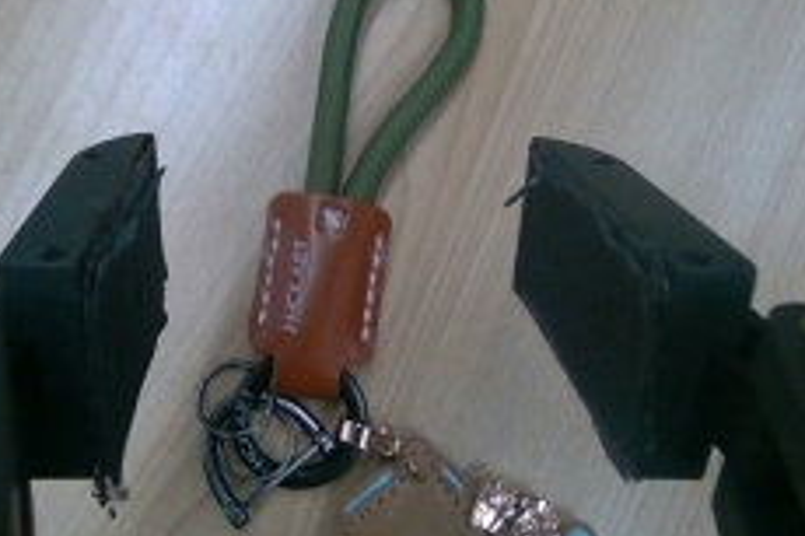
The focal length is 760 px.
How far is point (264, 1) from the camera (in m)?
0.17
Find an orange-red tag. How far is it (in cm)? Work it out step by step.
Pixel: (327, 232)
Edge pixels: (303, 393), (331, 199)
Apparent size = √((331 - 303)² + (393 - 199)²) = 196 px
Actual size ≈ 4.0 cm
Distance = focal length × actual size / apparent size = 760 × 4.0 / 196 = 15.5 cm
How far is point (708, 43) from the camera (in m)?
0.18
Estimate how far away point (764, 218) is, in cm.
17.2
